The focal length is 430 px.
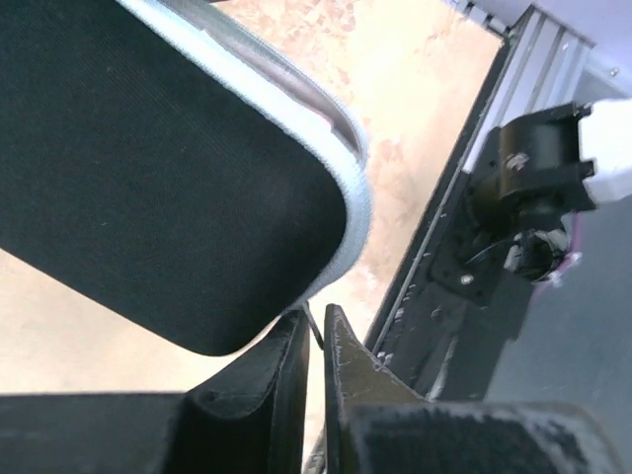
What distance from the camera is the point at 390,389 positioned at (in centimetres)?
7.7

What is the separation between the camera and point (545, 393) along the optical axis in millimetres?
409

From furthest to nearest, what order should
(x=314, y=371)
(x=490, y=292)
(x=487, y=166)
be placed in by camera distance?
1. (x=487, y=166)
2. (x=490, y=292)
3. (x=314, y=371)

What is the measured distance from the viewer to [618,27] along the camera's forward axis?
501 millimetres

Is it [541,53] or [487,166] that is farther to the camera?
[541,53]

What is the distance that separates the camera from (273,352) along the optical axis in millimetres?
97

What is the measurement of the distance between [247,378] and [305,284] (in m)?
0.05

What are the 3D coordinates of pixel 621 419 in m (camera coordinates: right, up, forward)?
(0.316, -0.188, 0.418)

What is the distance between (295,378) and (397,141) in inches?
15.61

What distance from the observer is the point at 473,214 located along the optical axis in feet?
1.39

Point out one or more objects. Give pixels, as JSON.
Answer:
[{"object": "case", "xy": [113, 149]}]

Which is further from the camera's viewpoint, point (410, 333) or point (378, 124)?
point (378, 124)

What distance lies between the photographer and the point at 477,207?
415 millimetres

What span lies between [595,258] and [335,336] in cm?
46.8

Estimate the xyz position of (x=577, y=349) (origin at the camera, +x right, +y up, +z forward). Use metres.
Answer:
(0.273, -0.117, 0.427)

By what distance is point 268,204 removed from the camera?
0.12 metres

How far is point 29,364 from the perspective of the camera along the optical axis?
34.8cm

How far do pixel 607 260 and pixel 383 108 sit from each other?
1.001 feet
